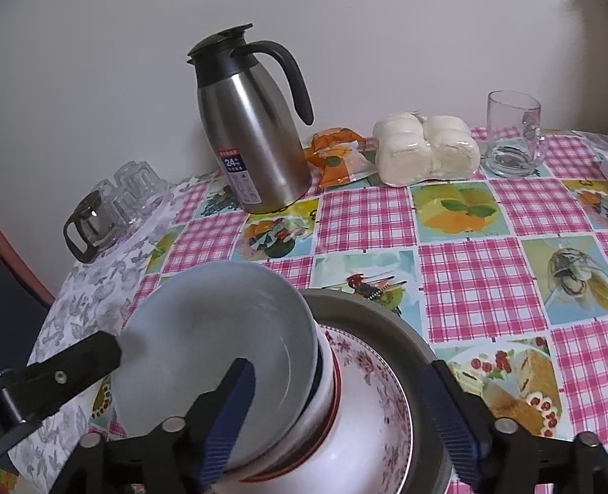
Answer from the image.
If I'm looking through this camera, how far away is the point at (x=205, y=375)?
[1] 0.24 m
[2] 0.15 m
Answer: 2
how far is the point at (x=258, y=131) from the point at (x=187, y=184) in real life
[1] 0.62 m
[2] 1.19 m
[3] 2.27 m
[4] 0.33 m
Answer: 4
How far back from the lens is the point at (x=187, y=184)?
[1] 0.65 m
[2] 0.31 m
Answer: 1
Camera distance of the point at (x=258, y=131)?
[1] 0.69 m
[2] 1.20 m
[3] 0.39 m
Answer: 3
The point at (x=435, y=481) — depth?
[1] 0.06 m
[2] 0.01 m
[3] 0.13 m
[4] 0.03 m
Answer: 3
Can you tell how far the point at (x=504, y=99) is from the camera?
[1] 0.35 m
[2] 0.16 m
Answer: 1
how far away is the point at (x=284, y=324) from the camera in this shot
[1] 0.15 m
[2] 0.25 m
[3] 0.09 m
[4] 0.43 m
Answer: 1
